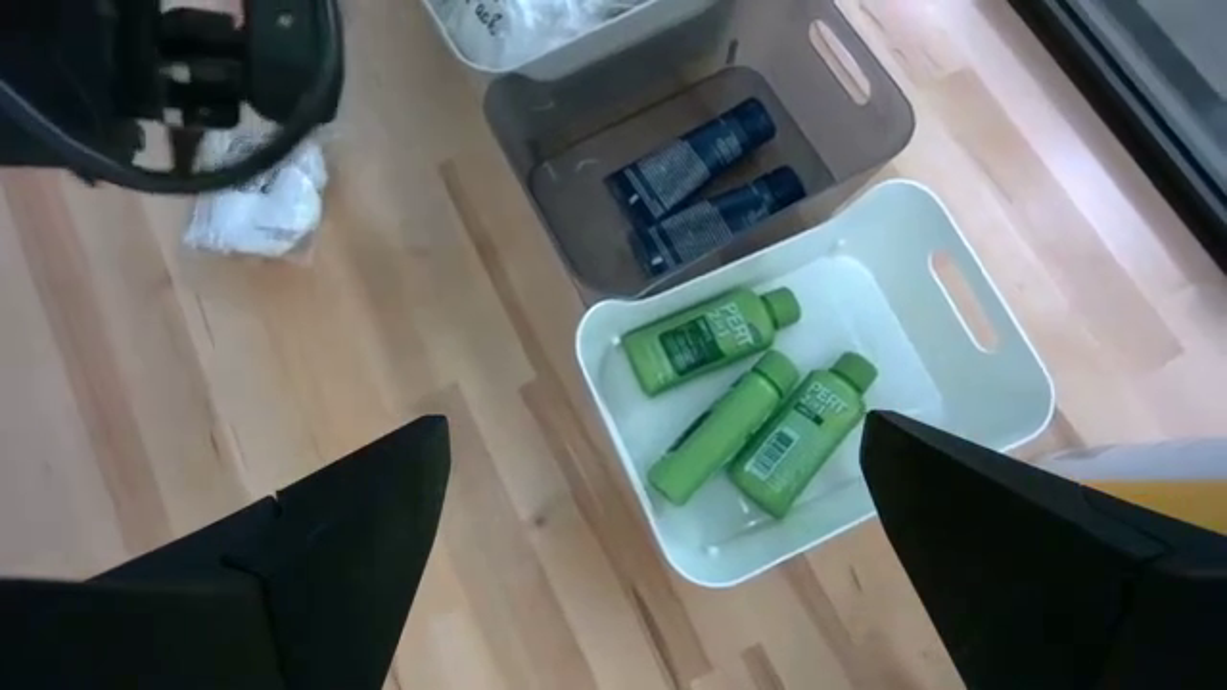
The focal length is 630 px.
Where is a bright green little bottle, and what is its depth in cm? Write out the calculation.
Pixel: (721, 332)
Edge pixels: (634, 367), (797, 299)
Size in the image = √((797 - 634)² + (367 - 299)²) = 177 px
Actual size ≈ 10.0 cm
Depth = focal length × actual size / size in the image = 630 × 10.0 / 177 = 35.6 cm
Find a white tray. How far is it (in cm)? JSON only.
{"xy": [854, 267], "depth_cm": 37.8}
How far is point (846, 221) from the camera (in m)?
0.338
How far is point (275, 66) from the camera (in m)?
0.264
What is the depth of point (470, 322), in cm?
37.7
